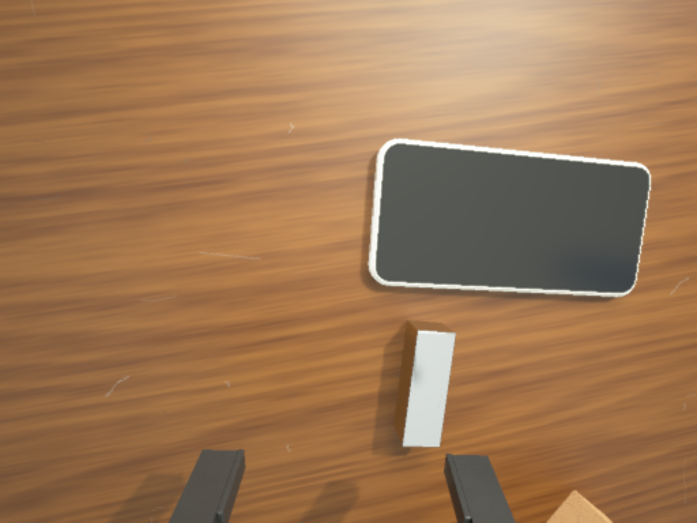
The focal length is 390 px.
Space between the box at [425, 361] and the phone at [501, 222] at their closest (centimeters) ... 1.8cm
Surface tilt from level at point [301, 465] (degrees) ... 0 deg
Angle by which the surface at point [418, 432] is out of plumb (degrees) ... 90 deg
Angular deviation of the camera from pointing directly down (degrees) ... 10 deg
